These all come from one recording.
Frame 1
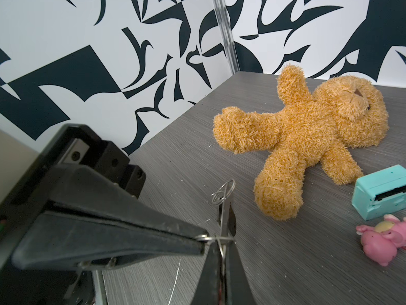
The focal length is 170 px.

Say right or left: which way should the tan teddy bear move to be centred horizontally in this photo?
left
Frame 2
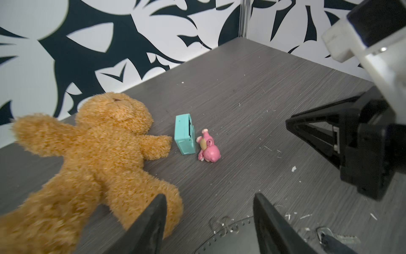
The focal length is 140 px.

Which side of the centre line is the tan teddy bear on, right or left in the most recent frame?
left
